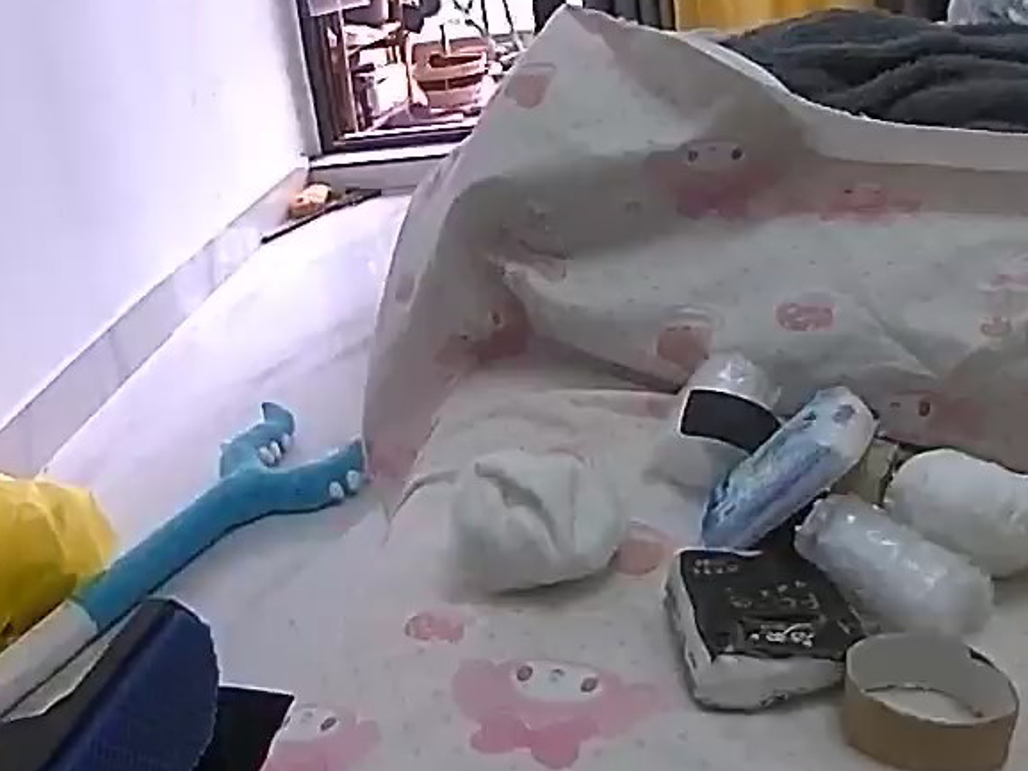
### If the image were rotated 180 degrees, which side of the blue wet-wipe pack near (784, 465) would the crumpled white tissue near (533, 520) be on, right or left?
Right.

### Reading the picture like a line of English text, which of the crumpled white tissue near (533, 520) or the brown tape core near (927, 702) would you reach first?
The crumpled white tissue.

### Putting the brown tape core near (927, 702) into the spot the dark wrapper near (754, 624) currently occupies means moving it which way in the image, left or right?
Left.

